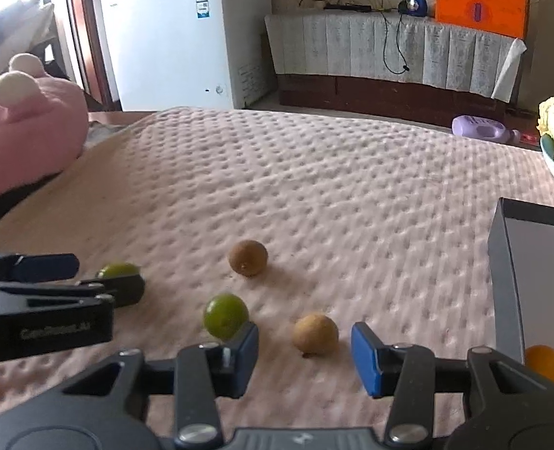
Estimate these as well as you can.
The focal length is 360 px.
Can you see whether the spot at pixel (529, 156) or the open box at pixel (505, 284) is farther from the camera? the spot at pixel (529, 156)
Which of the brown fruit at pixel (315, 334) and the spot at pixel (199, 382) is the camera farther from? the brown fruit at pixel (315, 334)
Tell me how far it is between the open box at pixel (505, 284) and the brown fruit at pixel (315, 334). 116 millimeters
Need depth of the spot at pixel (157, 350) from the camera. 200 millimeters
